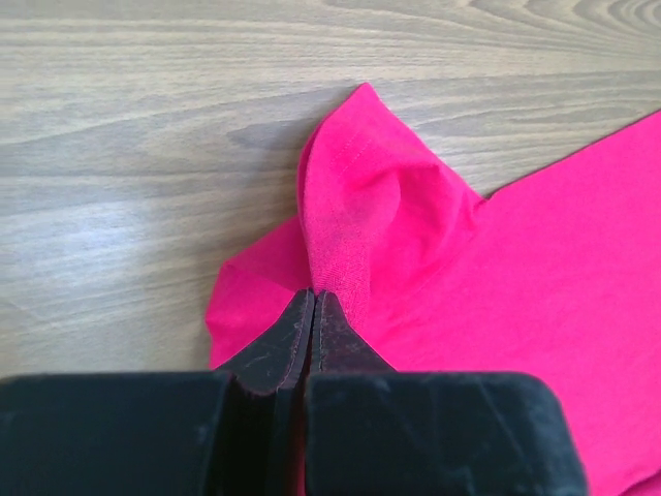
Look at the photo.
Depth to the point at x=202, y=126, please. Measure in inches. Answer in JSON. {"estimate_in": 8.0}
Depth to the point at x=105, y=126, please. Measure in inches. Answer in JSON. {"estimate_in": 7.3}
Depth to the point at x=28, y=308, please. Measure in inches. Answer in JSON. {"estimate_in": 7.2}
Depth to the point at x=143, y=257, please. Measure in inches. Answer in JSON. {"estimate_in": 7.8}
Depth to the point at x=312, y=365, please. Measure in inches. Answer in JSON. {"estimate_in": 3.2}
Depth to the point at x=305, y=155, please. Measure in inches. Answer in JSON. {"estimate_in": 8.4}
